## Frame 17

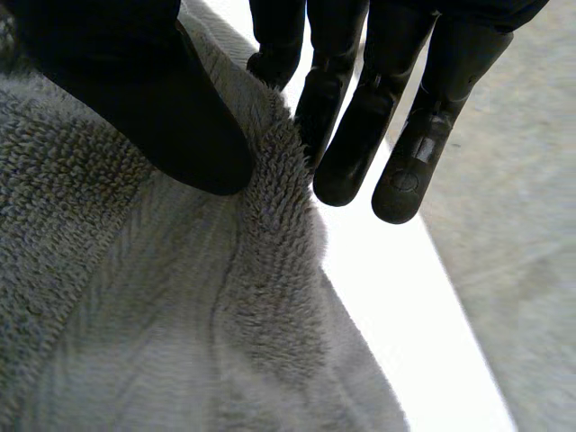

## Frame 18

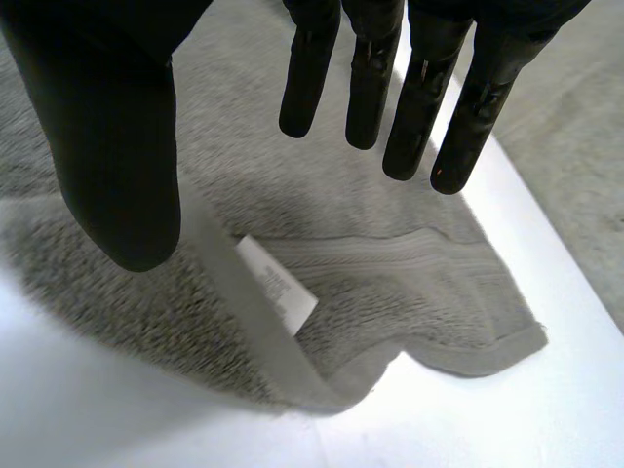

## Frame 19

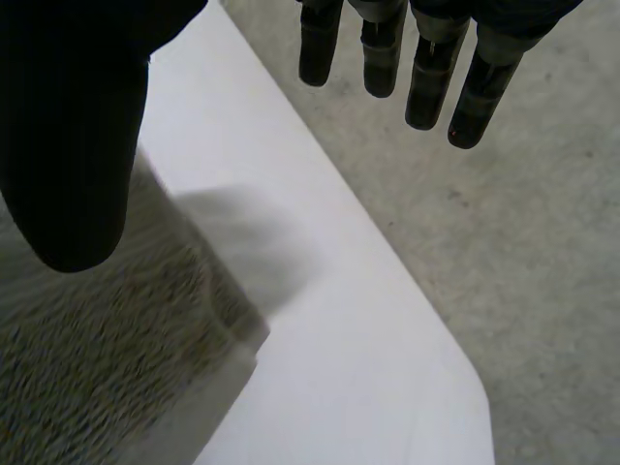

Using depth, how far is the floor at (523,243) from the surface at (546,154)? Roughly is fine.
118 millimeters
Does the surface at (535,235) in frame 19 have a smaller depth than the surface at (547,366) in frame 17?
no
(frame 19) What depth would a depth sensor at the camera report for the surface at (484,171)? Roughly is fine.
502 millimeters
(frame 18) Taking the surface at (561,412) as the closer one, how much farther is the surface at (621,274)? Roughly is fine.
142 millimeters
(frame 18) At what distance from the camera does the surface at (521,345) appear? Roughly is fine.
401 millimeters
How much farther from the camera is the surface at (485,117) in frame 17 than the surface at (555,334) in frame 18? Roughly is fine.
122 millimeters
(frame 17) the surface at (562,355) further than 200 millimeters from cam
yes
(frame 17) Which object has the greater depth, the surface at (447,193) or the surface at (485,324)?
the surface at (447,193)
